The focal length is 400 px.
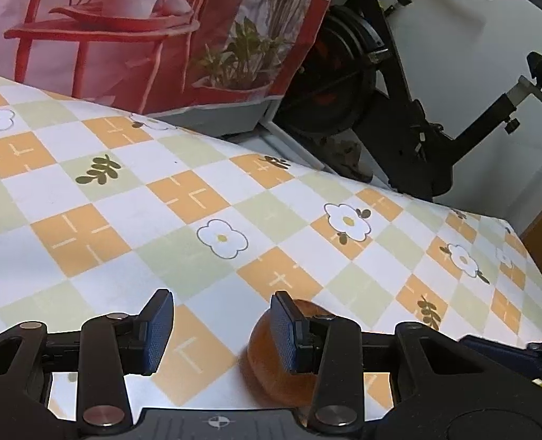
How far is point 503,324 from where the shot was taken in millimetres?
402

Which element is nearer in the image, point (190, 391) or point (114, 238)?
point (190, 391)

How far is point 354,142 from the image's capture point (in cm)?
139.6

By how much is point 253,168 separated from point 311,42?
0.952 metres

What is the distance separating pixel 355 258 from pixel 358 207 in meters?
0.089

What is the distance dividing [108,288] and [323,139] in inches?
51.20

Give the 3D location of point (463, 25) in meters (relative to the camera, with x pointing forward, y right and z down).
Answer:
(1.209, 0.733, -0.697)

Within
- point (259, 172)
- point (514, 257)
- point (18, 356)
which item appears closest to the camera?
point (18, 356)

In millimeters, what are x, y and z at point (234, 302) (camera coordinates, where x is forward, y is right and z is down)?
(279, -26, 59)

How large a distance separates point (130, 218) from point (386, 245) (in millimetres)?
265

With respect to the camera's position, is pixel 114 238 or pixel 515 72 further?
pixel 515 72

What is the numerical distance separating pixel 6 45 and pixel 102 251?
1.682ft

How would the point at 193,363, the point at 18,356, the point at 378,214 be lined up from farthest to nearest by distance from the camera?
the point at 378,214, the point at 193,363, the point at 18,356

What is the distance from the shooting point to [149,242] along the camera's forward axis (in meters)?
0.285

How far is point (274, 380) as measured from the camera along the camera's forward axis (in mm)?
201

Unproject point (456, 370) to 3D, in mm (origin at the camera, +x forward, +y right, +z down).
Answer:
(80, 44, 35)

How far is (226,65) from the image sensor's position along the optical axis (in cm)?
100.6

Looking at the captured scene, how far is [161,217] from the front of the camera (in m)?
0.309

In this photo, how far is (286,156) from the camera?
140.5 cm

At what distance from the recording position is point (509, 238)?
0.597m

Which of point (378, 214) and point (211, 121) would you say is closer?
point (378, 214)

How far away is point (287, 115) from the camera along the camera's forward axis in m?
1.453

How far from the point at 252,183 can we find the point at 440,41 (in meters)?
1.277
